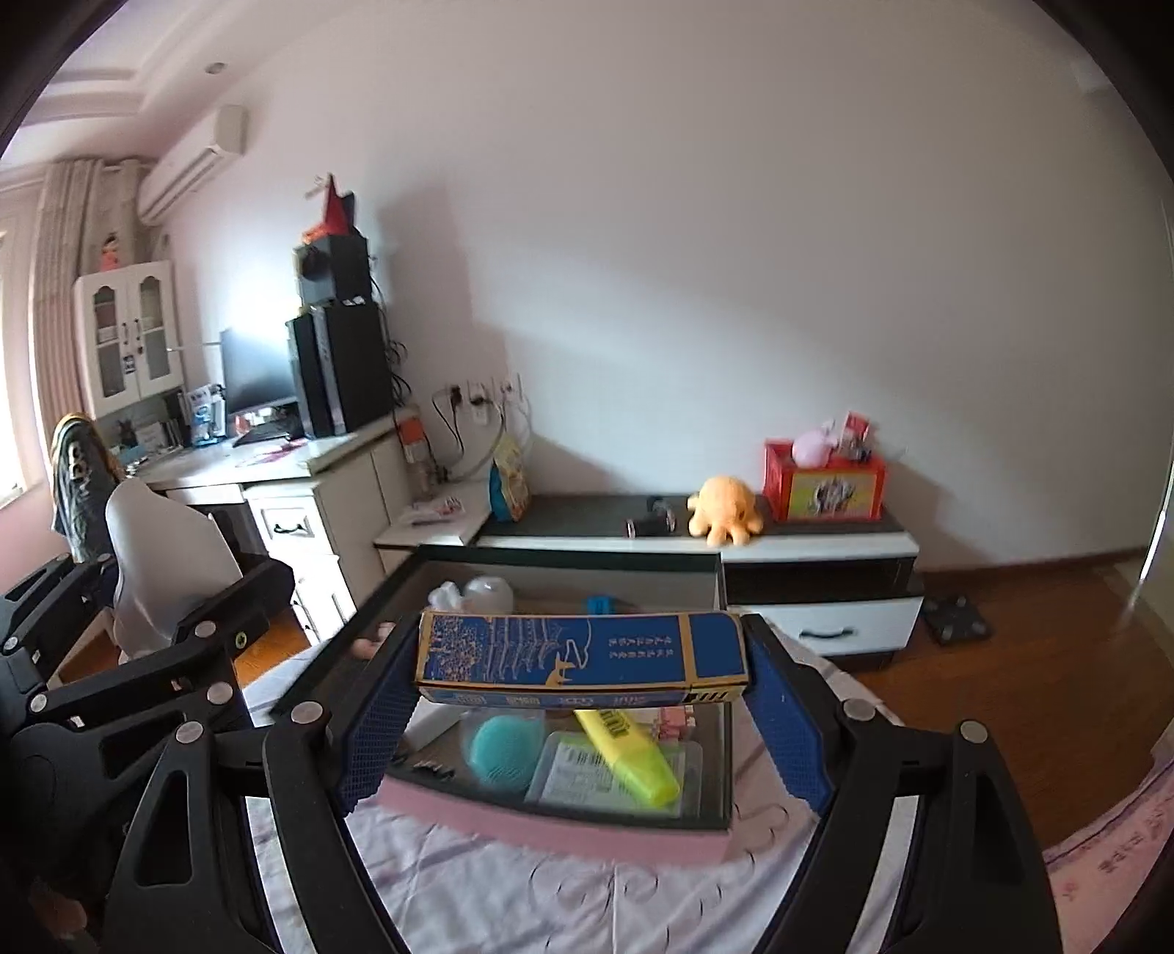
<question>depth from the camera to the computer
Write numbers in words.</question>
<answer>one hundred twenty-seven centimetres</answer>
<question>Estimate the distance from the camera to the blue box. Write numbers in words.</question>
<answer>ten centimetres</answer>
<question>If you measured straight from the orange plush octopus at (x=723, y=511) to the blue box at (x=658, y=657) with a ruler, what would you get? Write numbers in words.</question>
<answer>one hundred one centimetres</answer>
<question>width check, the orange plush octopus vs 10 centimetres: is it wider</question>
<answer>yes</answer>
